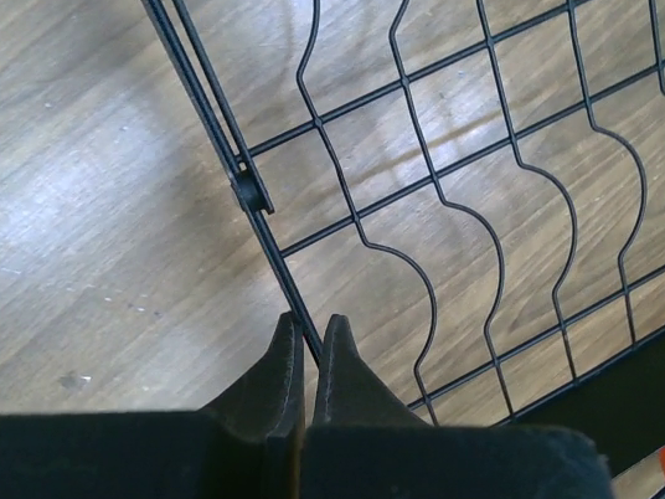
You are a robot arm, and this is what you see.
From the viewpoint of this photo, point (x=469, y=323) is 0.236 meters away.
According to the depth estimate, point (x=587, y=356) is 0.259 meters from the camera.
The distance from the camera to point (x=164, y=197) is 0.185 meters.
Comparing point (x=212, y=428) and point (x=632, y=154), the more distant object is point (x=632, y=154).
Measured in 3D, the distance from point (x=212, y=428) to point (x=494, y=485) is 0.022 meters.
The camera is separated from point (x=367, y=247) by 0.211 meters.
